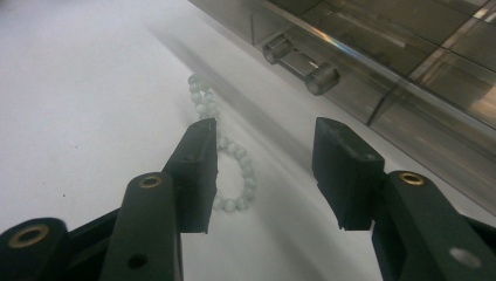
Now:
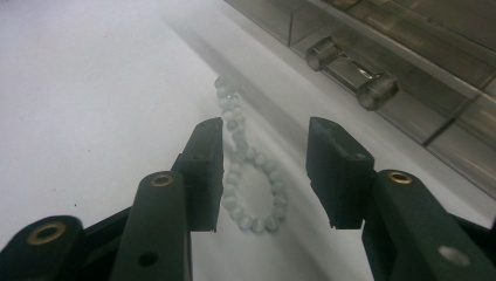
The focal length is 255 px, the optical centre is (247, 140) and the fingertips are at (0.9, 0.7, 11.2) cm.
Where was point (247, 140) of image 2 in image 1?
[221, 131]
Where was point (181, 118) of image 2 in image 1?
[162, 115]
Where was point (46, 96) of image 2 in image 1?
[36, 100]
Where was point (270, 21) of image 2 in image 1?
[240, 24]
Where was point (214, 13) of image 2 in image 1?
[193, 19]
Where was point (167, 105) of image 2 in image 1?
[149, 104]
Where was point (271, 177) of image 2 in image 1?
[242, 162]
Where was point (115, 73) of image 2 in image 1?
[100, 76]
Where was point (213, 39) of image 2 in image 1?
[192, 43]
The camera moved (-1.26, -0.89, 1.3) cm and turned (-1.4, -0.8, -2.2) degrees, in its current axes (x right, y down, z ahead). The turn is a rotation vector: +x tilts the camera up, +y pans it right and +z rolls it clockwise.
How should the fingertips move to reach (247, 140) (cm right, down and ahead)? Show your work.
In image 1: (221, 131)
Lens distortion: small
Corrected for the turn = (221, 131) rotated by (1.4, 0.8, 2.2) degrees = (225, 124)
Parallax in x = 225 - 247 = -22 px
Pixels from centre = 225 - 247 = -22 px
Depth = (focal length · move right - pixels from centre · move ahead) / parallax = (255 · (-1.26) - (-22) · 1.3) / (-22) = (-321.3 - (-28.6)) / (-22) = -292.7 / (-22) = 13.3 cm
Right of the camera = (x - centre x) · depth / focal length = (247 - 247) · 13.3 / 255 = 0.0 cm
Down from the camera = (y - centre y) · depth / focal length = (140 - 140) · 13.3 / 255 = 0.0 cm
Offset = (right, down, depth) - fingertips = (0.0, 0.0, 13.3) - (0.9, 0.7, 11.2) = (-0.9, -0.7, 2.1) cm
Would closing now pinch that exact spot? no
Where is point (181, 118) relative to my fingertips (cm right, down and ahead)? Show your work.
In image 1: (162, 115)
Lens distortion: small, but the point shifts too little to triangulate reliably
Estimated depth ≈ 14.3 cm
Right of the camera = (x - centre x) · depth / focal length = (181 - 247) · 14.3 / 255 = -3.7 cm
Down from the camera = (y - centre y) · depth / focal length = (118 - 140) · 14.3 / 255 = -1.2 cm
Offset = (right, down, depth) - fingertips = (-3.7, -1.2, 14.3) - (0.9, 0.7, 11.2) = (-4.6, -1.9, 3.1) cm
Would closing now pinch that exact spot? no
